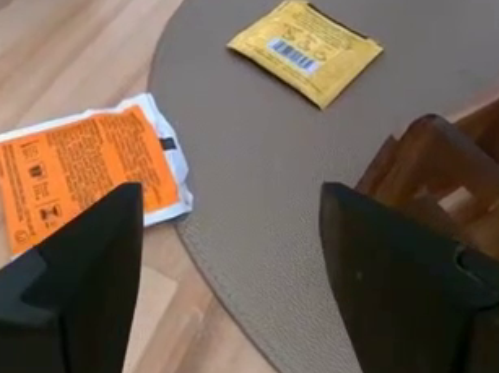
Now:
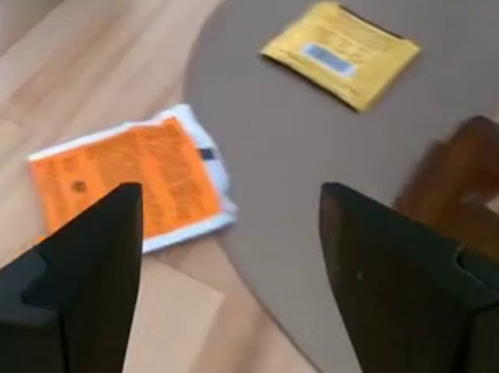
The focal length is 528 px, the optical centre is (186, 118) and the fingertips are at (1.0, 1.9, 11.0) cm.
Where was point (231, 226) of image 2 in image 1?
[187, 216]
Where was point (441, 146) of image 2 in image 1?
[396, 143]
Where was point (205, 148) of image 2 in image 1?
[166, 137]
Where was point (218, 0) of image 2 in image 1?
out of view
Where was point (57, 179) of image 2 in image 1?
[16, 163]
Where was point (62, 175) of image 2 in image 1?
[21, 160]
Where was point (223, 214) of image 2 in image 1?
[180, 204]
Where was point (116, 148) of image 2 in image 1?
[76, 134]
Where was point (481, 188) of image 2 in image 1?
[433, 186]
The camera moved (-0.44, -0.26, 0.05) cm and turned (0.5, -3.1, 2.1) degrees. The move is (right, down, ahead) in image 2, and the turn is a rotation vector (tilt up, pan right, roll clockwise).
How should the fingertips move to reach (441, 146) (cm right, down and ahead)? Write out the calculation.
In image 1: (396, 143)
Lens distortion: small, but the point shifts too little to triangulate reliably
Depth: about 19.5 cm
Right of the camera = (x - centre x) * depth / focal length = (441 - 186) * 19.5 / 528 = 9.4 cm
Down from the camera = (y - centre y) * depth / focal length = (146 - 118) * 19.5 / 528 = 1.0 cm
From the fingertips = (right, down, depth) - fingertips = (9.4, 1.0, 19.5) - (1.0, 1.9, 11.0) = (8.4, -0.9, 8.5) cm
Between the fingers? no
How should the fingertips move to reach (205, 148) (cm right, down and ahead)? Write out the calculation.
In image 1: (166, 137)
Lens distortion: small
Without the rotation = (166, 137) rotated by (-0.5, 3.1, -2.1) degrees = (195, 142)
Disparity in x = 195 - 205 = -10 px
Pixels from centre = 195 - 186 = 9 px
Depth = (focal length * move right - pixels from centre * move ahead) / disparity = (528 * (-0.44) - 9 * 0.05) / (-10) = (-232.32 - 0.45) / (-10) = -232.77 / (-10) = 23.3 cm
Right of the camera = (x - centre x) * depth / focal length = (205 - 186) * 23.3 / 528 = 0.8 cm
Down from the camera = (y - centre y) * depth / focal length = (148 - 118) * 23.3 / 528 = 1.3 cm
From the fingertips = (right, down, depth) - fingertips = (0.8, 1.3, 23.3) - (1.0, 1.9, 11.0) = (-0.2, -0.6, 12.3) cm
Between the fingers? no
